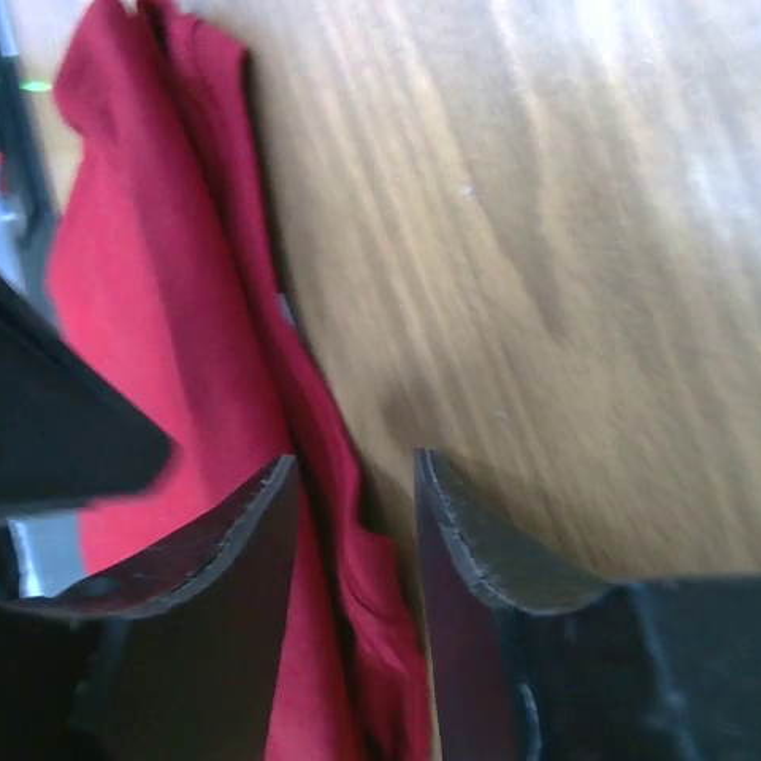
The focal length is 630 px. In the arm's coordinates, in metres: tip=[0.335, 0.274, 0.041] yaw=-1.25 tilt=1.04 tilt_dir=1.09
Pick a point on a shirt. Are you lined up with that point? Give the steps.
Shirt: pixel (137, 316)
Spot straight below the gripper: (404, 452)
Offset right in the picture: about -0.133 m
Offset up in the picture: about 0.027 m
Picture right, in the arm's axes = (cos(yaw), sin(yaw)) = (cos(-1.25), sin(-1.25)) = (0.315, -0.949)
Picture up, in the arm's axes = (-sin(yaw), cos(yaw)) = (0.949, 0.315)
Move = offset right * picture right + offset up * picture up = -0.133 * (0.315, -0.949) + 0.027 * (0.949, 0.315) = (-0.016, 0.135) m
New position = tip + move = (0.335, 0.274) + (-0.016, 0.135) = (0.319, 0.409) m
Distance to move = sqrt((-0.016)^2 + 0.135^2) = 0.136 m
Lined up (within 0.02 m)? 0.136 >= 0.02, so no
